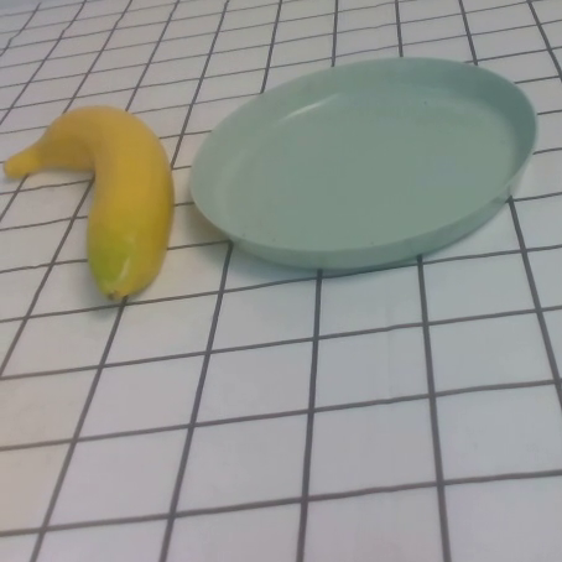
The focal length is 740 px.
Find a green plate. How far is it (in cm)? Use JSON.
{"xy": [359, 157], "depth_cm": 39.7}
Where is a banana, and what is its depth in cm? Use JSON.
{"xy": [130, 199], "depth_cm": 34.9}
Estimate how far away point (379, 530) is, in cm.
24.1
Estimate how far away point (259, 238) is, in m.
0.359
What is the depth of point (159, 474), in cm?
27.1
